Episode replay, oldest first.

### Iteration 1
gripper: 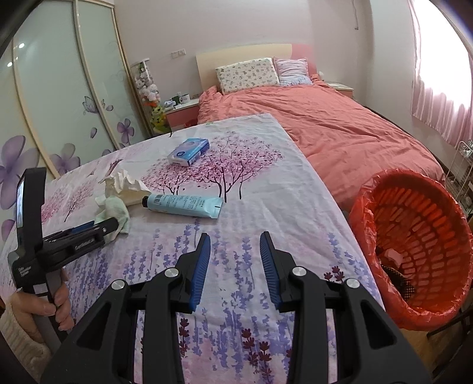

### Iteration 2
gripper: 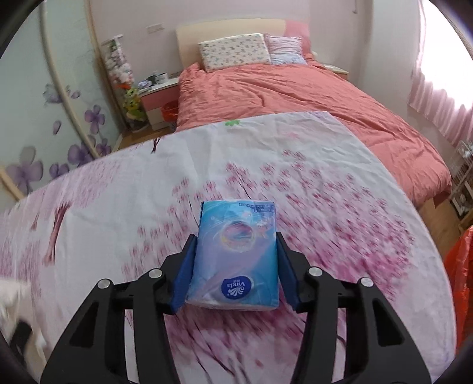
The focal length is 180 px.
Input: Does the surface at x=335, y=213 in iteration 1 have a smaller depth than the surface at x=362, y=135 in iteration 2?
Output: Yes
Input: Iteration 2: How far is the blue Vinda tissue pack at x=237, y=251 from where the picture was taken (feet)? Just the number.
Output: 0.3
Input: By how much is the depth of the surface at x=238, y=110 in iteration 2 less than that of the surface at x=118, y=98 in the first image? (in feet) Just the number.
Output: 2.2
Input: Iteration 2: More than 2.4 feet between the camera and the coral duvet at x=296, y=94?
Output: Yes
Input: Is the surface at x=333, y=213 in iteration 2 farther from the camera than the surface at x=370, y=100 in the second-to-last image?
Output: No
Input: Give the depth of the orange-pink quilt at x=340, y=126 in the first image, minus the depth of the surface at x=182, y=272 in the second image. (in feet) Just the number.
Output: 2.7
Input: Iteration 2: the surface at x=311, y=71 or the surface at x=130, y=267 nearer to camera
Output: surface at x=130, y=267
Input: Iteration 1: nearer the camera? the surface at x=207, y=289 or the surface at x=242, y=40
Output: surface at x=207, y=289
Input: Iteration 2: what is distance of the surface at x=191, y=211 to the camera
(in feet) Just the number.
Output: 0.5
